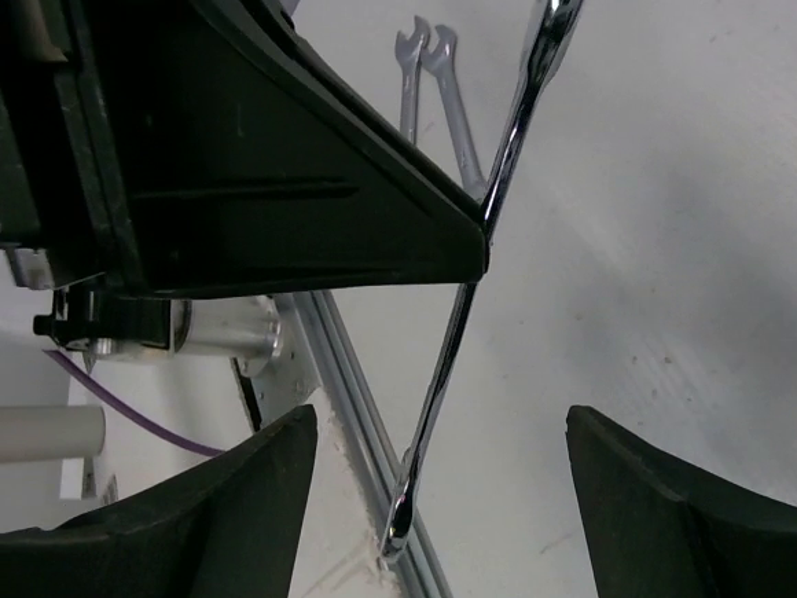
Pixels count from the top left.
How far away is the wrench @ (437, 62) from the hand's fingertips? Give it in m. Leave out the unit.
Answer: 0.297
